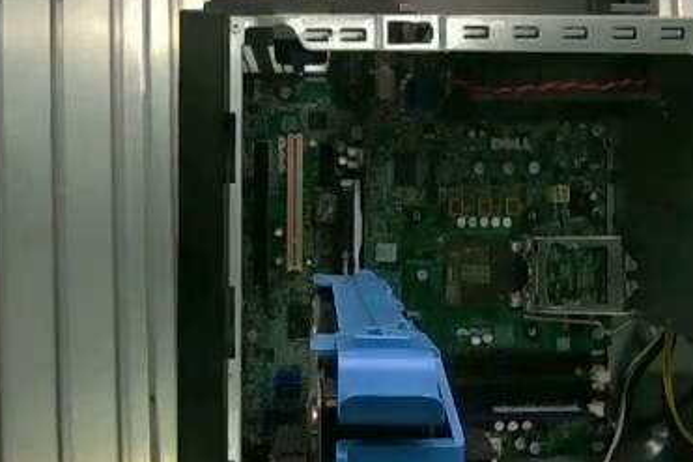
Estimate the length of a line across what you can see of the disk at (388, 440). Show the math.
Actual size: about 2.2 cm
Opposite edges: (335, 445), (464, 434)
Size in pixels = sqrt((464 - 335)^2 + (445 - 434)^2) = 129 px
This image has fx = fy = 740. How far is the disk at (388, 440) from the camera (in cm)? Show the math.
Depth = focal length * actual size / size in pixels = 740 * 2.2 / 129 = 12.6 cm
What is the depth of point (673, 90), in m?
0.407
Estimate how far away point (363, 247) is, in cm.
47.2
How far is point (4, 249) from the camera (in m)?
0.489
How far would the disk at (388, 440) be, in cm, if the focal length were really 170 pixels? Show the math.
Depth = focal length * actual size / size in pixels = 170 * 2.2 / 129 = 2.9 cm
